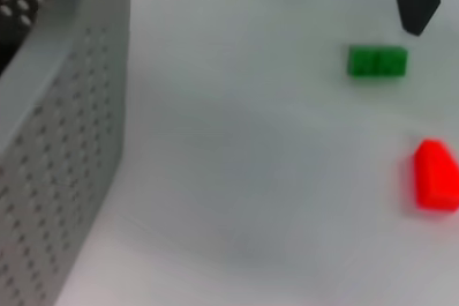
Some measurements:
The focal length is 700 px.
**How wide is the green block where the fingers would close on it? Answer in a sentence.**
It measures about 18 millimetres.

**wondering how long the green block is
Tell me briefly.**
Somewhere around 33 millimetres.

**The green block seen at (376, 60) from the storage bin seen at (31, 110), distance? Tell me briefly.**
Just about 245 millimetres.

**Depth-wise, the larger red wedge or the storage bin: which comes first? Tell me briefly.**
Going with the storage bin.

